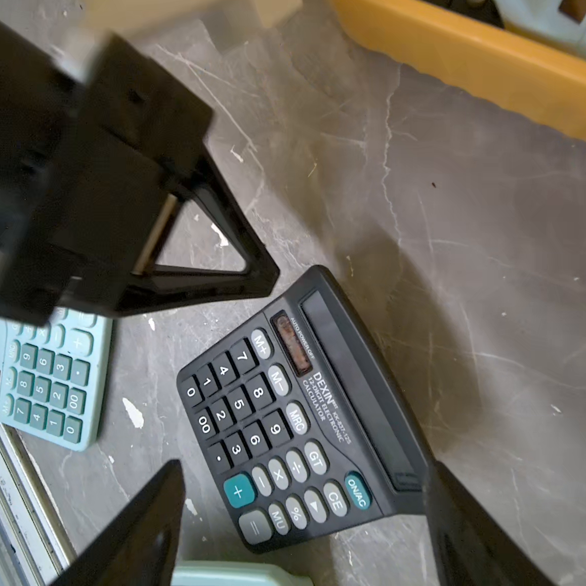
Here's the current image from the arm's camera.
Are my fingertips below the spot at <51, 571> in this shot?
no
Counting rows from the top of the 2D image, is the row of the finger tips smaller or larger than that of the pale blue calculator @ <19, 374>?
larger
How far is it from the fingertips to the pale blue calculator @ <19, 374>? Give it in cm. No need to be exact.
30 cm
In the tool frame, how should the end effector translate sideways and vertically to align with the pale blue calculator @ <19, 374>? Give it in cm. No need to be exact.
left: 23 cm and down: 10 cm
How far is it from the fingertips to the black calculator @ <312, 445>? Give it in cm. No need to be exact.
9 cm
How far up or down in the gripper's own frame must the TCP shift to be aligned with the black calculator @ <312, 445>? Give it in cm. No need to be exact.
down: 7 cm
